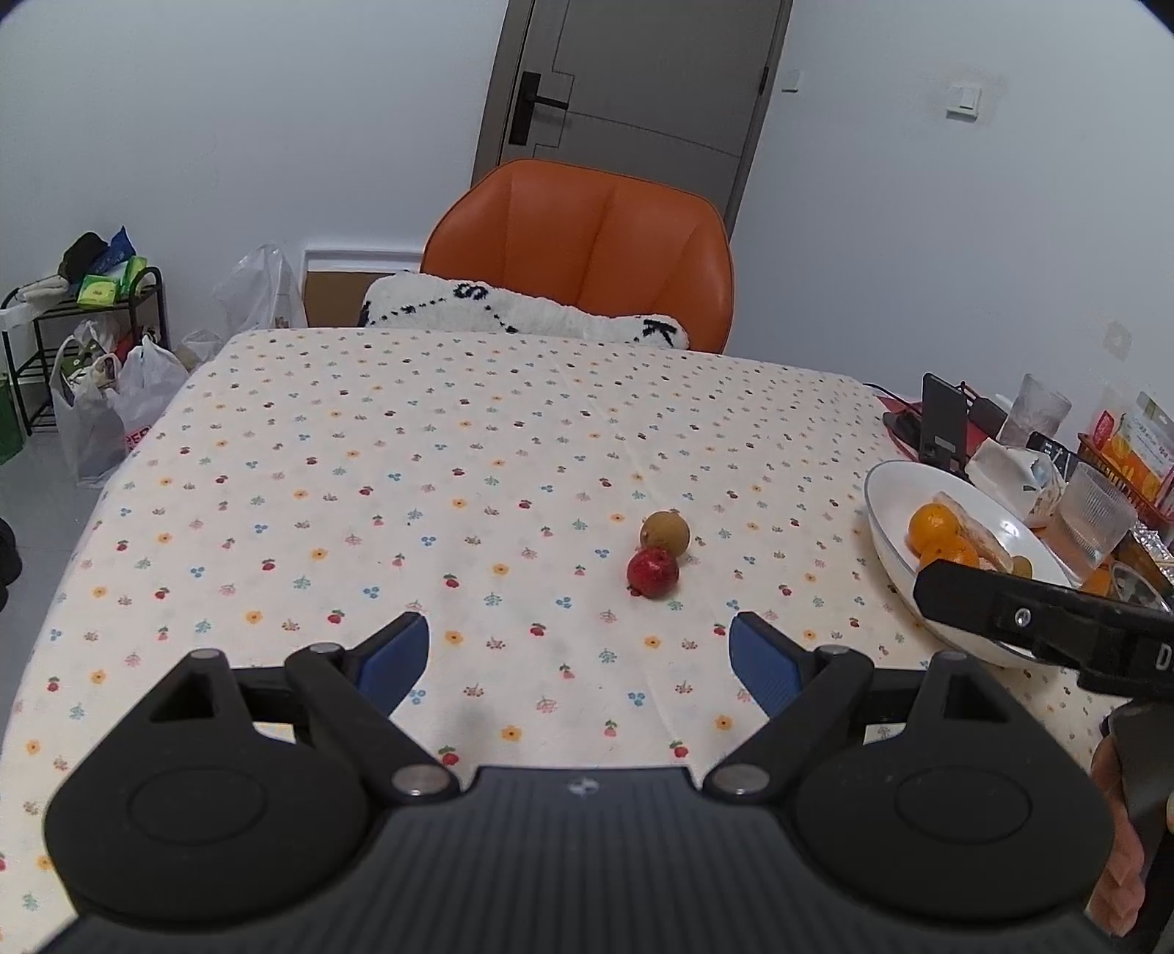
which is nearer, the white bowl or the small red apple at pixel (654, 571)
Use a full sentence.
In this photo, of the white bowl and the small red apple at pixel (654, 571), the one closer to the camera is the small red apple.

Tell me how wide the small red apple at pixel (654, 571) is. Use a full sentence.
The true width of the small red apple at pixel (654, 571) is 2.4 centimeters.

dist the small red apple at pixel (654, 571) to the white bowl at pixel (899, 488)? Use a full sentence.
In the real scene, the small red apple at pixel (654, 571) and the white bowl at pixel (899, 488) are separated by 22.9 centimeters, point to point.

